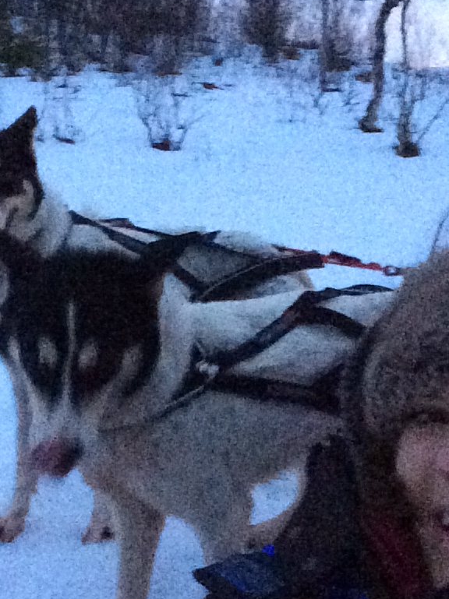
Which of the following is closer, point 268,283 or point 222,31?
point 268,283

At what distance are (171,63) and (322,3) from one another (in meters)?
2.54

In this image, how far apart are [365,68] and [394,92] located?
2.01 metres

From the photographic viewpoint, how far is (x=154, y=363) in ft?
4.85

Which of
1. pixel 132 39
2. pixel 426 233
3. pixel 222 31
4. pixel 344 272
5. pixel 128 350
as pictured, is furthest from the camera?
pixel 222 31

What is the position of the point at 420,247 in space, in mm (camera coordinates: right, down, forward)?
(1402, -371, 5438)

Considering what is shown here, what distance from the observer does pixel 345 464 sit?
1.03 metres

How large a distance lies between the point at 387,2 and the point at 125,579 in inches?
354

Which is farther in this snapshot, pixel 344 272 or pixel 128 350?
pixel 344 272

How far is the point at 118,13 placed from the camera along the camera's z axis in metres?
11.5

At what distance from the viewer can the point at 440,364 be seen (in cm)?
84

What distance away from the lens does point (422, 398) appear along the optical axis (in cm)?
86

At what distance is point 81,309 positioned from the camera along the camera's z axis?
1357mm

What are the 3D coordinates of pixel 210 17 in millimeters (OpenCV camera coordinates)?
(-265, -5210, 13906)

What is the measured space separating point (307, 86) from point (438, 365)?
11.4 meters

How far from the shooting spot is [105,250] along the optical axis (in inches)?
56.6

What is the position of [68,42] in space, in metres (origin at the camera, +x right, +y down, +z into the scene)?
(-2.38, -3.92, 11.30)

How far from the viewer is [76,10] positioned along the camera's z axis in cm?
1184

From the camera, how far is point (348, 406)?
100cm

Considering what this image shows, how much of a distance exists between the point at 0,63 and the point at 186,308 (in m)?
9.37

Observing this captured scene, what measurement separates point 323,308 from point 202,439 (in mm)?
450

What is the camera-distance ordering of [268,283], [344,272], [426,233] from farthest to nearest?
[426,233] → [344,272] → [268,283]

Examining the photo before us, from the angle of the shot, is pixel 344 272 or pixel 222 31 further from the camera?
pixel 222 31
